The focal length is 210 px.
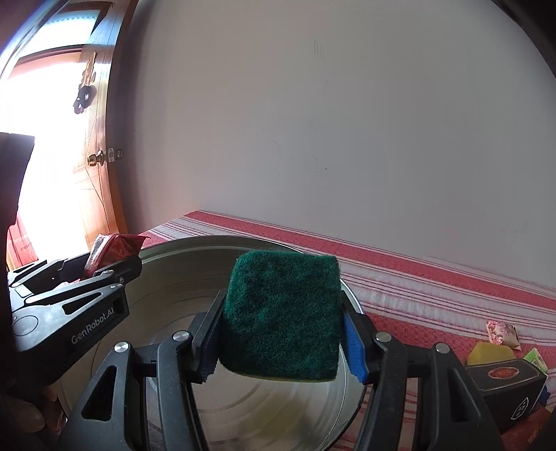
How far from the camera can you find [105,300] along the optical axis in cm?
7.7

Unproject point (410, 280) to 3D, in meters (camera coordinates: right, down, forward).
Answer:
(0.201, 0.065, 0.282)

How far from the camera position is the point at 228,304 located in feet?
0.325

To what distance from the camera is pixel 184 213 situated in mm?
616

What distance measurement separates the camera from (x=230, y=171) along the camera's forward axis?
0.485 meters

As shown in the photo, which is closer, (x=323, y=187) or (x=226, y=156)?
(x=323, y=187)

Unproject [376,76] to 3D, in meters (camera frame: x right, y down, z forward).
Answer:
(0.173, -0.287, 0.270)

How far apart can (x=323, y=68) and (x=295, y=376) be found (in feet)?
1.469

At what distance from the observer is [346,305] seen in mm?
99

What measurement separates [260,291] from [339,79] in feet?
1.291

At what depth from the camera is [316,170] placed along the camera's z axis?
39.6 centimetres

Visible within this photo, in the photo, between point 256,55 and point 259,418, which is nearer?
point 259,418

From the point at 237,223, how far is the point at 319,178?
8.20 inches

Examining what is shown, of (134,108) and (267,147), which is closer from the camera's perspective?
(267,147)

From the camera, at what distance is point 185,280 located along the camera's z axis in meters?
0.251

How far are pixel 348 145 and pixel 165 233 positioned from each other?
1.331 feet

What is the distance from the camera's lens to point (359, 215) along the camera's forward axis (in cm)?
39.1
